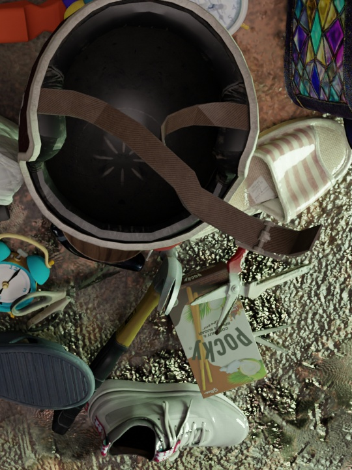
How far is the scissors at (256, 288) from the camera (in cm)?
83.4
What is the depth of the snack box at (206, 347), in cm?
87.4
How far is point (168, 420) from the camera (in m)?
0.848
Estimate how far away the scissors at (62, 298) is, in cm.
83.5
